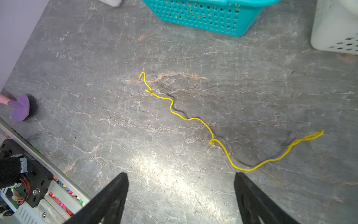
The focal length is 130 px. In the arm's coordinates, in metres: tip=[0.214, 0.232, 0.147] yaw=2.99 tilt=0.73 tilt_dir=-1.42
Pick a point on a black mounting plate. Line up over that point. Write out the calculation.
Black mounting plate: pixel (36, 174)
Going straight down, the gripper lands at: (198, 155)
Gap right in the picture: about -0.372 m
Gap up in the picture: about -0.049 m
Picture right, in the arm's axes = (cos(yaw), sin(yaw)) = (cos(2.99), sin(2.99)) = (-0.989, 0.151)
Picture up, in the arm's axes = (-sin(yaw), cos(yaw)) = (-0.151, -0.989)
Move = gap right * picture right + gap up * picture up = -0.372 * (-0.989, 0.151) + (-0.049) * (-0.151, -0.989) = (0.375, -0.008) m
Target = tip + move = (0.214, 0.232) + (0.375, -0.008) = (0.589, 0.224) m
Length of the move = sqrt(0.375^2 + (-0.008)^2) = 0.375 m
Lined up before the move (within 0.02 m)? 0.375 >= 0.02, so no
